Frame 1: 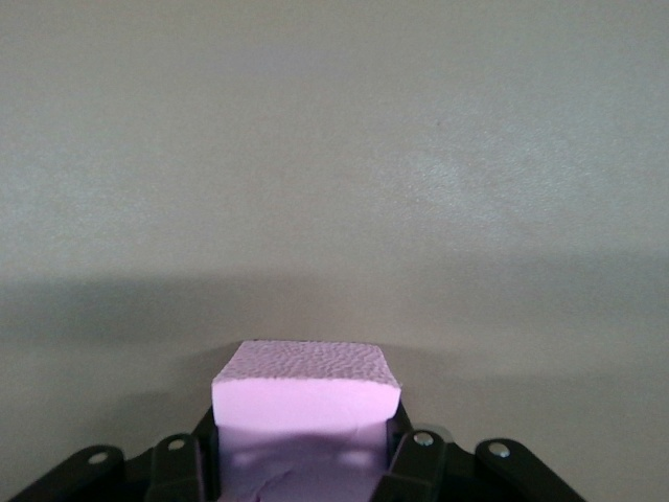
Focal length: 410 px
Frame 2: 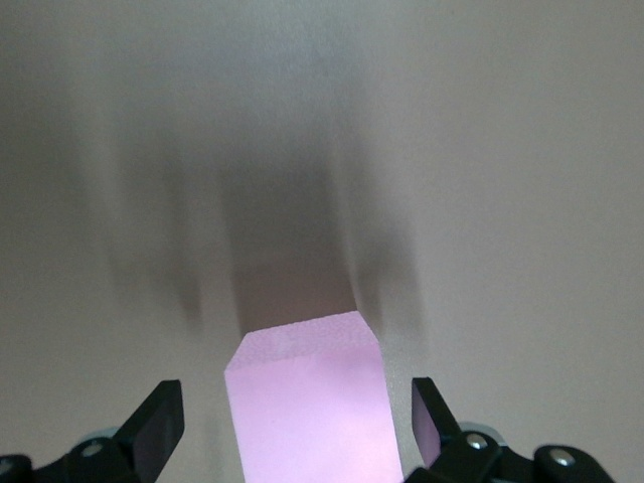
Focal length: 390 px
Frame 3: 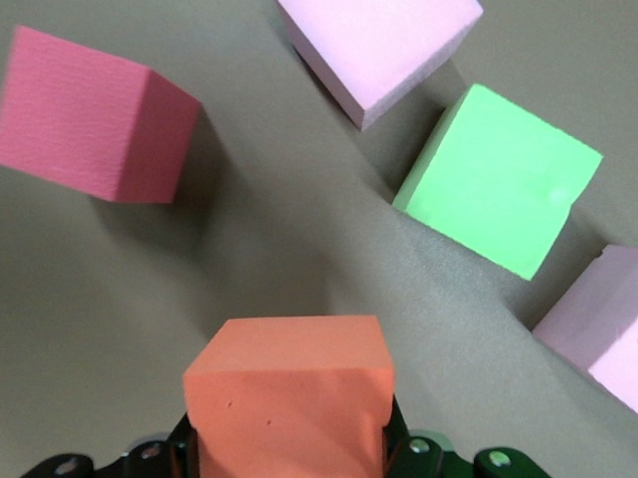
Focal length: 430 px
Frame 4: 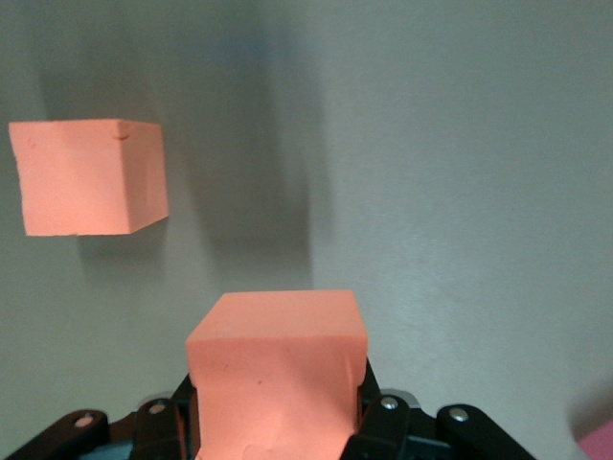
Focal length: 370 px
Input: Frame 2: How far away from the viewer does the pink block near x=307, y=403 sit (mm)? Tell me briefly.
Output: 145 millimetres.
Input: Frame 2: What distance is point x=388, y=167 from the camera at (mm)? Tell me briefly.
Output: Its depth is about 208 millimetres.
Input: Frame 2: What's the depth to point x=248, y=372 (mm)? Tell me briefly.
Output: Around 146 millimetres.
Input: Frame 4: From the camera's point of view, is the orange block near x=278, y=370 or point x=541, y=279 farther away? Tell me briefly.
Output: I think point x=541, y=279.
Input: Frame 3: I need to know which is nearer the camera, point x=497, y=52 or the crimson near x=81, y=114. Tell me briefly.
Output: That would be the crimson near x=81, y=114.
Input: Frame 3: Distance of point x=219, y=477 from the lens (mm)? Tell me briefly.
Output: Close to 122 millimetres.
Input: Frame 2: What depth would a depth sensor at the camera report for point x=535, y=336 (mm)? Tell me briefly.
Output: Maybe 211 millimetres.
